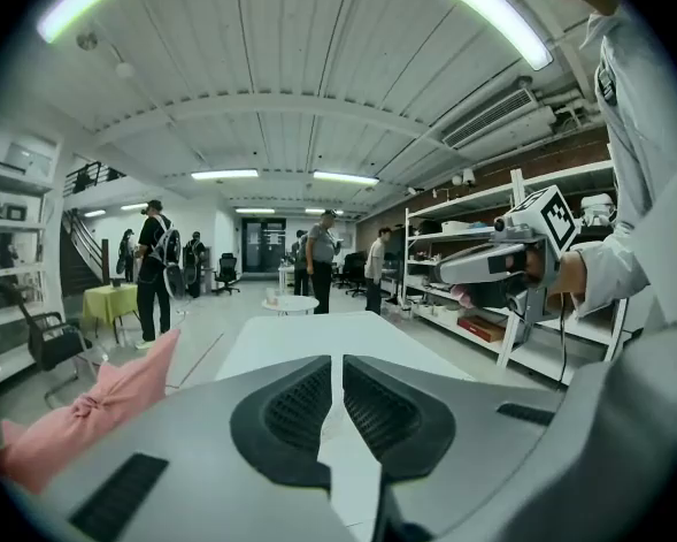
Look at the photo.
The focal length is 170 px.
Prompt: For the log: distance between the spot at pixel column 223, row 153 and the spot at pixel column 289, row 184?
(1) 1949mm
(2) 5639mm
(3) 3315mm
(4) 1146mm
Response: (1) 1949mm

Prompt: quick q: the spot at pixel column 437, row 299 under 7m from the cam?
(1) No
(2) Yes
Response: (2) Yes

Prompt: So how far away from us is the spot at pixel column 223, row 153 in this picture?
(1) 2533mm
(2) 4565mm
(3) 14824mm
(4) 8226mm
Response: (1) 2533mm

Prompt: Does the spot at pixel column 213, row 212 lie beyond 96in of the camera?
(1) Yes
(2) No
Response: (1) Yes

